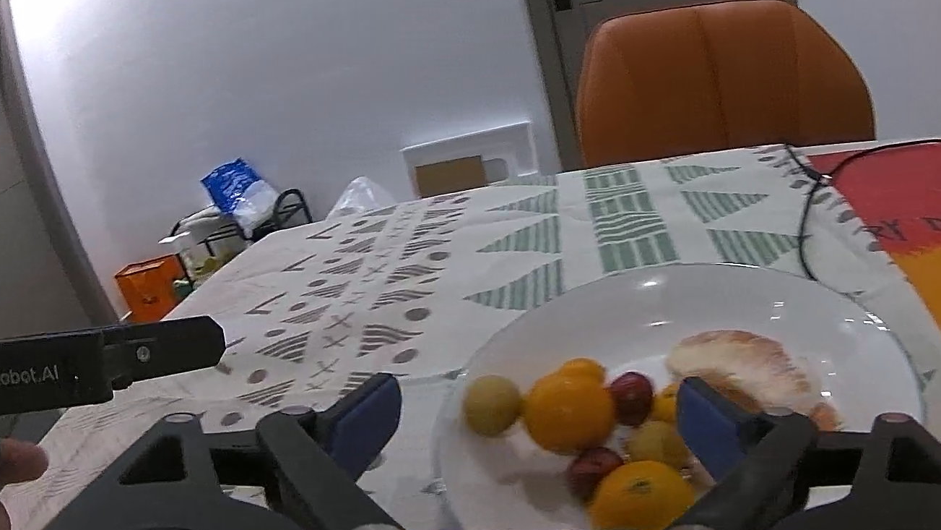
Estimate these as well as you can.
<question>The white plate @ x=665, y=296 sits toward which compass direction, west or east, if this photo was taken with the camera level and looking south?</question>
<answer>west</answer>
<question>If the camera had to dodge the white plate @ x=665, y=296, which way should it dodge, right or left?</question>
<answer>left</answer>
